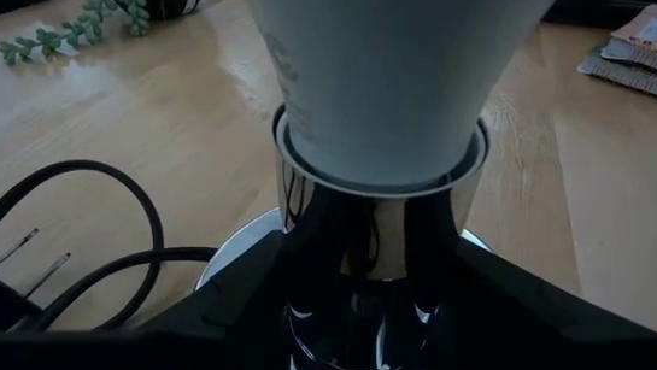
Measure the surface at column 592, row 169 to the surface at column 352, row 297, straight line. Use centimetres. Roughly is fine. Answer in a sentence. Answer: Taking depth into account, the surface at column 592, row 169 and the surface at column 352, row 297 are 17 centimetres apart.
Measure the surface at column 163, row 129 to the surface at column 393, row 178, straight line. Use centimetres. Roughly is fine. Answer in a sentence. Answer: Taking depth into account, the surface at column 163, row 129 and the surface at column 393, row 178 are 19 centimetres apart.
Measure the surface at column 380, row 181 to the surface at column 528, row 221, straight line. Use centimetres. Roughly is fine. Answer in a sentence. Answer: Taking depth into account, the surface at column 380, row 181 and the surface at column 528, row 221 are 13 centimetres apart.
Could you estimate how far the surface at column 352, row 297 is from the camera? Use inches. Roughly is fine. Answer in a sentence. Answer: Along the camera's viewing axis, the surface at column 352, row 297 is 3 inches out.
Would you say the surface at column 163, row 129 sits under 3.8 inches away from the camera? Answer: No
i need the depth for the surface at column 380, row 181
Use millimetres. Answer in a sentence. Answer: From the lens, the surface at column 380, row 181 is about 68 millimetres away.
